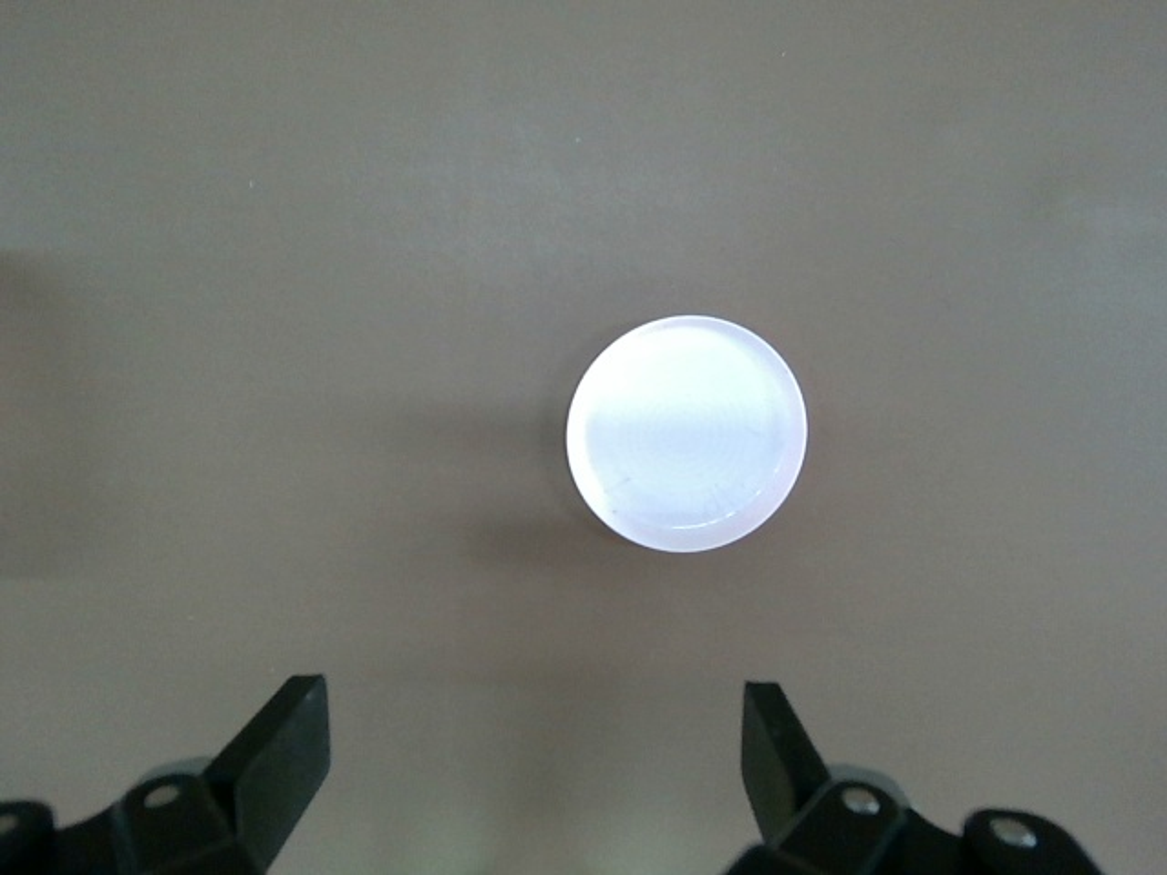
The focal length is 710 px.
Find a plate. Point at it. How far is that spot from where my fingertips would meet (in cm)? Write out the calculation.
Where the fingertips would meet: pixel (541, 697), depth ≈ 16.4 cm
Plate: pixel (686, 418), depth ≈ 55.4 cm
Ahead = object depth − fingertip depth = 55.4 − 16.4 = 39.0 cm
Right of the fingertips ≈ 8.8 cm
Down from the fingertips ≈ -7.7 cm
Total distance = √(ahead² + right² + down²) = √(39.0² + 8.8² + (-7.7)²) = 40.7 cm
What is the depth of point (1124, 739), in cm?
62.8
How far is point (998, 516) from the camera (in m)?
0.583
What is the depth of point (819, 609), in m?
0.594
